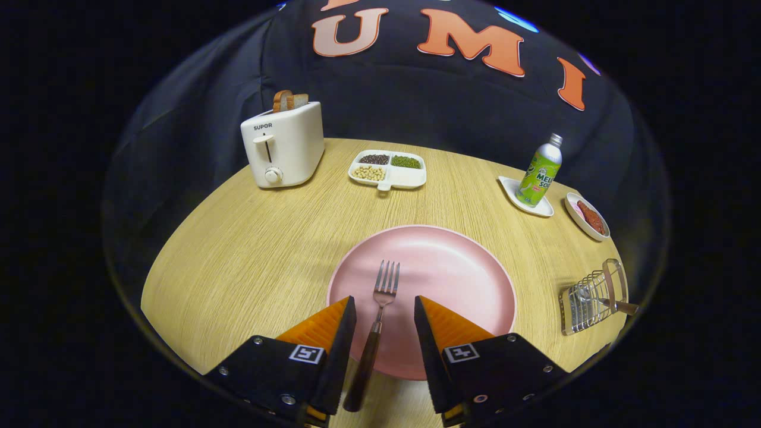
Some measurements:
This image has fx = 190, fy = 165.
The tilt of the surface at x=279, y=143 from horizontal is 90°.
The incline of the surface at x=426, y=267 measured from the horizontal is 2°.
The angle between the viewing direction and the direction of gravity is 47°.
